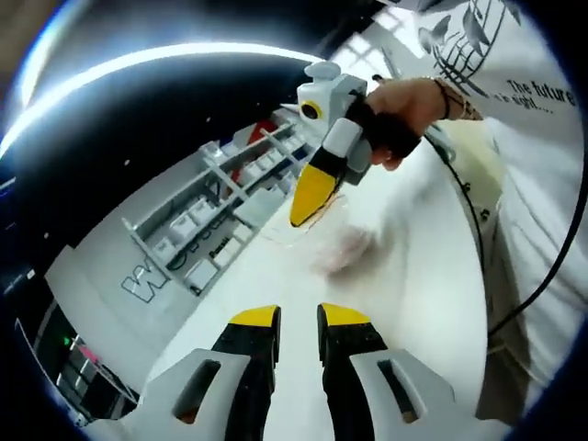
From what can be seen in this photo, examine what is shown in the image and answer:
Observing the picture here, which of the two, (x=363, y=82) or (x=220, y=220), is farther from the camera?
(x=220, y=220)

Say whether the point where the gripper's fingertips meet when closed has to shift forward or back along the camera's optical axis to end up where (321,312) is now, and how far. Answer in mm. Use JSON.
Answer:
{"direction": "back", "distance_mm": 23}

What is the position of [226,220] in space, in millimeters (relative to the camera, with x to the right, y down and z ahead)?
(-1355, 12, 3539)

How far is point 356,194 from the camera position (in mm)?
367

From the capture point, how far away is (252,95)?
3716 mm

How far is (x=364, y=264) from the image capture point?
0.18 m

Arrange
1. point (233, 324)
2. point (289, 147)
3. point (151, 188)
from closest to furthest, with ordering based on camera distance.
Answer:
point (233, 324), point (151, 188), point (289, 147)

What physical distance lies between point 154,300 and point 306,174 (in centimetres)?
323.8

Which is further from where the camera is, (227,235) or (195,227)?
(227,235)

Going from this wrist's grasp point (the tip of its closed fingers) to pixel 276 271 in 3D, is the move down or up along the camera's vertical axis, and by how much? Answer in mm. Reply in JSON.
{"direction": "down", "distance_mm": 54}

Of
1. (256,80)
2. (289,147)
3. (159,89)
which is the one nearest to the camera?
(159,89)

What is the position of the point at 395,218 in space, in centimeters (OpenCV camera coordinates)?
(10.7, -0.2, 19.4)

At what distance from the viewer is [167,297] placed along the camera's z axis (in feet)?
7.70

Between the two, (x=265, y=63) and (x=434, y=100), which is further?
(x=265, y=63)

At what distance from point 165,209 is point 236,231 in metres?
1.22

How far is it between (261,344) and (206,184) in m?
3.63

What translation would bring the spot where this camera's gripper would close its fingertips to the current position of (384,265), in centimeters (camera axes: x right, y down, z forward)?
(7.9, -1.1, 3.2)

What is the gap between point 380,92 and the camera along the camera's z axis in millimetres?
156

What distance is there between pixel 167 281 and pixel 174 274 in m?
0.17

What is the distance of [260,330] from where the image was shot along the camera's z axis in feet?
0.26

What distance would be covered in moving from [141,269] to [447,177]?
11.326 ft

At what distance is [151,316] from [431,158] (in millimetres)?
3351

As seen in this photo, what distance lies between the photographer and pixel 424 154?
0.23 m

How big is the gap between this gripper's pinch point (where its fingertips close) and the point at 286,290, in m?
0.16

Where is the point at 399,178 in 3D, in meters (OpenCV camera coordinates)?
(0.150, -0.061, 0.255)

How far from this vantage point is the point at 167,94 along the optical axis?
73.31 inches

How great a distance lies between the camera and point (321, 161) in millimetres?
151
